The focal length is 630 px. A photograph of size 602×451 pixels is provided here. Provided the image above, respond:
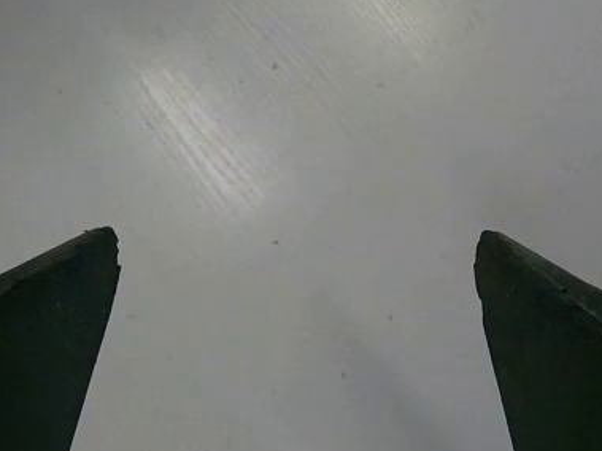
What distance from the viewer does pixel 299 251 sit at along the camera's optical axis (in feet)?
1.205

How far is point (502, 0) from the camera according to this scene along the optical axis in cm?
32.5

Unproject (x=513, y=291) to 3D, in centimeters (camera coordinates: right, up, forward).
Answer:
(4.1, -1.3, 12.1)

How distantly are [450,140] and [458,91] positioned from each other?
0.090 feet

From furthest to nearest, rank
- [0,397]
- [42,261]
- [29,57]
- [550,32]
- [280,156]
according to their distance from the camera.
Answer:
1. [29,57]
2. [280,156]
3. [550,32]
4. [42,261]
5. [0,397]

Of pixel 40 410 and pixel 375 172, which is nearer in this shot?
pixel 40 410

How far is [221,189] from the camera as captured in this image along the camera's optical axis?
374mm

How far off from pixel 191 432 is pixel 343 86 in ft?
0.754

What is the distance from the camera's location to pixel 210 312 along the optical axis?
1.262ft

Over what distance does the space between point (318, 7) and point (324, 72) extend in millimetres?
38

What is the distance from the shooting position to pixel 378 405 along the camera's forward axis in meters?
0.367

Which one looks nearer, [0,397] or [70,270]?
[0,397]

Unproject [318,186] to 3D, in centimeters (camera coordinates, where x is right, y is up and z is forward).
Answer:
(1.0, 2.3, 36.0)

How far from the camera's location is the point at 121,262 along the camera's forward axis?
0.394m

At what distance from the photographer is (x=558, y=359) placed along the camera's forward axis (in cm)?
9.9

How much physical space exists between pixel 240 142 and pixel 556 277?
0.275 metres

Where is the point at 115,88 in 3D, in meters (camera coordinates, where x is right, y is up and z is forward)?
(-0.115, 0.085, 0.382)

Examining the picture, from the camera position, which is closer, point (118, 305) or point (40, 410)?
point (40, 410)

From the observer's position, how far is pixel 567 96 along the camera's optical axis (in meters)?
0.323

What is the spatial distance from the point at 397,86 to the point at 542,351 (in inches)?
10.13

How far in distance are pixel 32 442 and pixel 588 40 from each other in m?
0.316

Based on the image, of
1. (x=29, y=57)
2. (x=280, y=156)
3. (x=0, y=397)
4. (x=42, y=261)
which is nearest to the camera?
(x=0, y=397)

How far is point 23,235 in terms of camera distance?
1.341 ft
